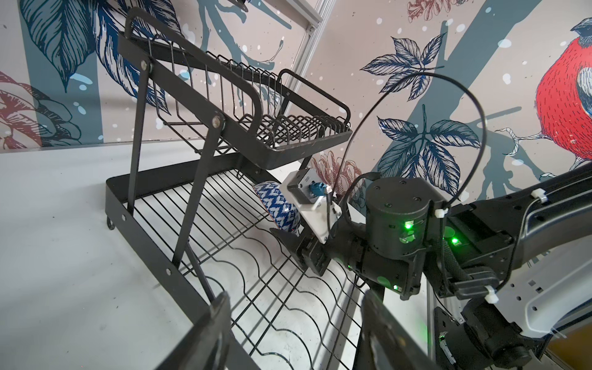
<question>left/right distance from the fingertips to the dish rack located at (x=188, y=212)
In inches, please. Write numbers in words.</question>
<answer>left four inches</answer>
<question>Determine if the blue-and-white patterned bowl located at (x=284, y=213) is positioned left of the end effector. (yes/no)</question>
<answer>yes</answer>
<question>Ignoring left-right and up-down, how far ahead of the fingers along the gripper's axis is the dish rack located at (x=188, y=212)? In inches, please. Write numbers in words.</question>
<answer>four inches</answer>
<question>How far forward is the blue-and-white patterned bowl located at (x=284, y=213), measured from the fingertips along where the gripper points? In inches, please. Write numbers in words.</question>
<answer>eight inches</answer>
